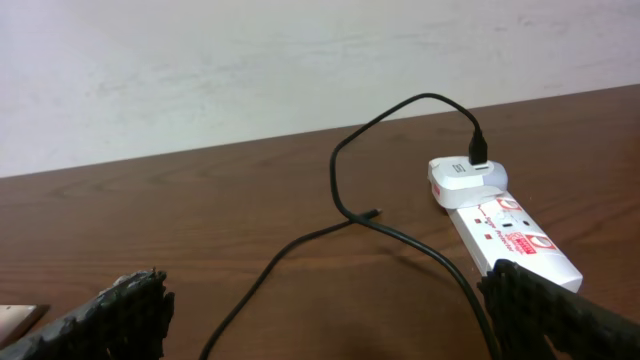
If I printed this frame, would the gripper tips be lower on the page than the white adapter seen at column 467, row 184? yes
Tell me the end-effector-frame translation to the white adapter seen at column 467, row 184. right by 5.7 inches, down by 2.5 inches, forward by 8.4 inches
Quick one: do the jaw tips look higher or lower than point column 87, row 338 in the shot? higher
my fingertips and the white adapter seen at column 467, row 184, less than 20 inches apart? yes
